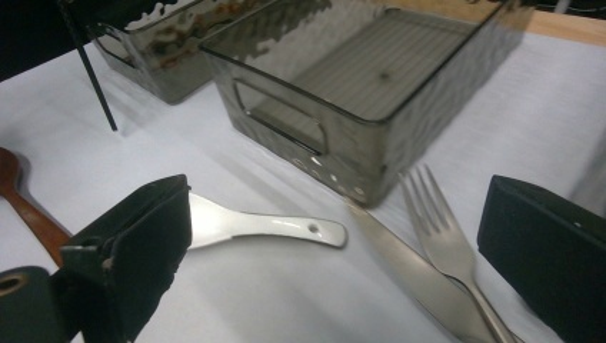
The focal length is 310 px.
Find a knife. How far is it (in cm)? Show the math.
Position in the image: (440, 296)
Opposite edges: (405, 286), (428, 263)
Size in pixels = √((428 − 405)² + (286 − 263)²) = 33 px
True size ≈ 1.8 cm
Distance from the camera = focal length × true size / size in pixels = 310 × 1.8 / 33 = 16.9 cm
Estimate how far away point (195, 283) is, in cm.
18.5
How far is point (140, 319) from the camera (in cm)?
6.5
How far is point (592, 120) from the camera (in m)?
0.224
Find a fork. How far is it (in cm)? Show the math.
Position in the image: (445, 243)
Opposite edges: (438, 268), (472, 249)
Size in pixels = √((472 − 438)² + (268 − 249)²) = 39 px
True size ≈ 2.2 cm
Distance from the camera = focal length × true size / size in pixels = 310 × 2.2 / 39 = 17.5 cm
